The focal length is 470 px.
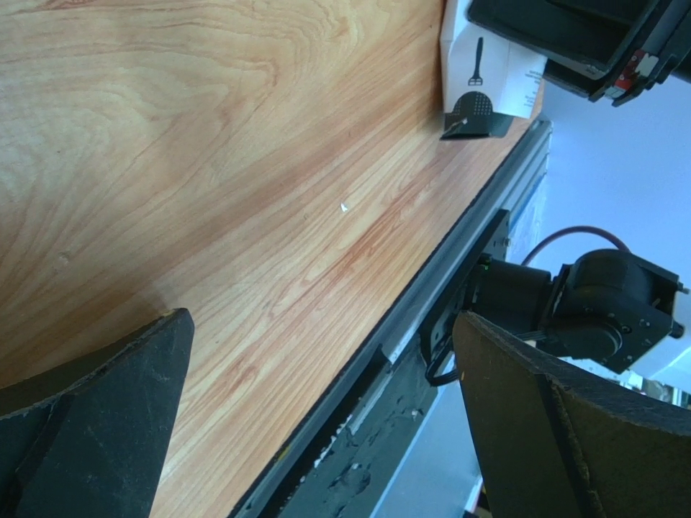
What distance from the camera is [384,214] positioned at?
26.9 cm

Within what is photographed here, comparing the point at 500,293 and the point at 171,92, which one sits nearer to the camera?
the point at 171,92

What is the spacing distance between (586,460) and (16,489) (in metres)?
0.09

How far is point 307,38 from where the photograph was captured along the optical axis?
0.18m

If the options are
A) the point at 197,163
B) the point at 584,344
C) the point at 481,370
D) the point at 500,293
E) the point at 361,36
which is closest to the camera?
the point at 481,370

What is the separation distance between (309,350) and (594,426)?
17.0 centimetres

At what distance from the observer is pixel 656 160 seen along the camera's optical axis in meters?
0.58

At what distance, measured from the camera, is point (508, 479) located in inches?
4.18

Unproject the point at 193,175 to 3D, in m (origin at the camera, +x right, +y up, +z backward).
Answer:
(-0.048, 0.026, -0.146)

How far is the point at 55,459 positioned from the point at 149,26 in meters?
0.11

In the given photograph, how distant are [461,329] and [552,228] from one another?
2.018ft

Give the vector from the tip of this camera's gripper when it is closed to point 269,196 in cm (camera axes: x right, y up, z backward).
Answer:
(-2.2, 4.5, -3.2)

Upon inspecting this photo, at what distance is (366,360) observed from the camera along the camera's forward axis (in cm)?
30.5

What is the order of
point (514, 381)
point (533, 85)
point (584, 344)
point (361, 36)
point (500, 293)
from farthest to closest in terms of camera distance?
point (500, 293)
point (584, 344)
point (533, 85)
point (361, 36)
point (514, 381)

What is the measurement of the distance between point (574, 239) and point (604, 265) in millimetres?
341

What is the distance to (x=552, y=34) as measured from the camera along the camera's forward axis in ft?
0.81

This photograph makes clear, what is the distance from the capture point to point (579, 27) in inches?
9.60

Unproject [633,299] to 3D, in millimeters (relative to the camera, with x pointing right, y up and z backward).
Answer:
(207, -29, -343)

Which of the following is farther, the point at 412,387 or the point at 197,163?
the point at 412,387

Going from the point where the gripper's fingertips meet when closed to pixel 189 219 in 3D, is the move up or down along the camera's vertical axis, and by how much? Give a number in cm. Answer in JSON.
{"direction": "up", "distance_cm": 3.3}

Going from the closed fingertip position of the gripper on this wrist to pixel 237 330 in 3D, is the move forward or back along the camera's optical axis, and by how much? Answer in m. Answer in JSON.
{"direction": "forward", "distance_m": 0.032}

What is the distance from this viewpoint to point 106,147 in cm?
12.0

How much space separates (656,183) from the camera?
0.59 m

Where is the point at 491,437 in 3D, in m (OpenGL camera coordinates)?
(0.036, -0.045, -0.117)

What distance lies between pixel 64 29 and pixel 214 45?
1.84 inches

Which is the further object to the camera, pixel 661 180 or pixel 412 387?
pixel 661 180

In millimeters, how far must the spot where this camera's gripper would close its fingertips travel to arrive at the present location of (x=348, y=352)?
128
